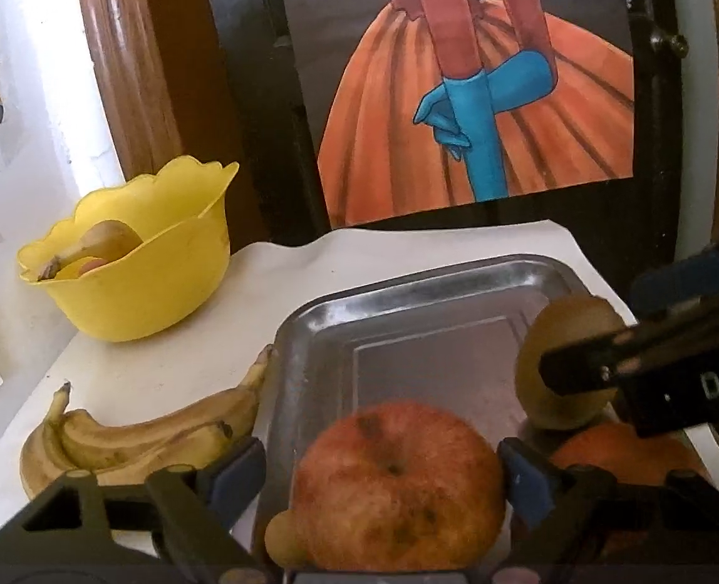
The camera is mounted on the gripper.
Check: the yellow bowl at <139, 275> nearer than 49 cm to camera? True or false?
true
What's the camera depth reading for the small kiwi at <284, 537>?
16.4 cm
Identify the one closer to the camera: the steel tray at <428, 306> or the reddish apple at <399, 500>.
the reddish apple
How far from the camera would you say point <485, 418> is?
22.6 cm
